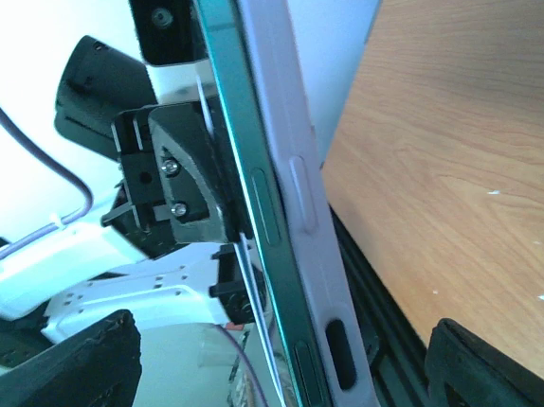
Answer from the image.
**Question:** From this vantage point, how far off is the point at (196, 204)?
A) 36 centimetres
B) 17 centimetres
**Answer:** B

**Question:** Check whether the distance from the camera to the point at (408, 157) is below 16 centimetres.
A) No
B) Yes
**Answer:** A

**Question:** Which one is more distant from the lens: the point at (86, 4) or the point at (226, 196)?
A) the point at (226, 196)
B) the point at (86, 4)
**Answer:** B

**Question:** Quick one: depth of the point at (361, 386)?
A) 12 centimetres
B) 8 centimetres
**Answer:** B

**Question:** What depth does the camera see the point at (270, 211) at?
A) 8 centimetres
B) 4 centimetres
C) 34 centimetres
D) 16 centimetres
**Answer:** A

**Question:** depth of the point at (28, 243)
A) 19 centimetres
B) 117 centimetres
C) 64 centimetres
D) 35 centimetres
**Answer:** D

